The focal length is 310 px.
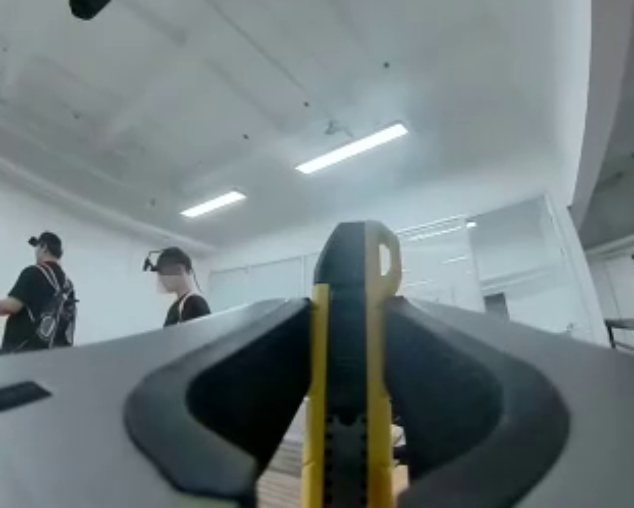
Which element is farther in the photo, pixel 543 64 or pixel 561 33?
pixel 543 64

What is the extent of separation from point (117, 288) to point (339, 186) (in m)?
3.83

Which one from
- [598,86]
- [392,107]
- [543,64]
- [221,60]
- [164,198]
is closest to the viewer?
[598,86]

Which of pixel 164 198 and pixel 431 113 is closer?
pixel 431 113

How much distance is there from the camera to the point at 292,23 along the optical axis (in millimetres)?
2215

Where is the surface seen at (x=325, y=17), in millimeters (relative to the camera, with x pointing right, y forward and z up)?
(36, 2137, 2016)

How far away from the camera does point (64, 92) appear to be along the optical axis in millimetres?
3071

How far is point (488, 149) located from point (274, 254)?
10.905 ft

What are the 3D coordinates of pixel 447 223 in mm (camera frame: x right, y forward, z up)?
(1432, 3249, 286)

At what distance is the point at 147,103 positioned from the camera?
10.706ft

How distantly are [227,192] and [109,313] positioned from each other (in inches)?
114.15

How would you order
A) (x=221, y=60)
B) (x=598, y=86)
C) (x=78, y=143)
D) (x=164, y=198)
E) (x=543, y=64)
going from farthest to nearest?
(x=164, y=198)
(x=78, y=143)
(x=221, y=60)
(x=543, y=64)
(x=598, y=86)

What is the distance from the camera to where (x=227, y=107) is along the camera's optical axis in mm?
3318

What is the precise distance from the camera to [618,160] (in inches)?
141.28

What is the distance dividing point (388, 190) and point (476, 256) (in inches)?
52.31

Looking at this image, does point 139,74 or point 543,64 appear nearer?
point 543,64

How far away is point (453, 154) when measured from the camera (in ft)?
10.81

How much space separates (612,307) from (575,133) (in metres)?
4.91

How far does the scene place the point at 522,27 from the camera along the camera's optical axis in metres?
1.54

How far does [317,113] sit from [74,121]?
357.1cm

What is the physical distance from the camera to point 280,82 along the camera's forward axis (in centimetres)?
293.2

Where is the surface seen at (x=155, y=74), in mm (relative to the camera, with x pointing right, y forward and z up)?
(-1851, 2827, 1845)

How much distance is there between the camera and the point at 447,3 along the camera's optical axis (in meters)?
1.88
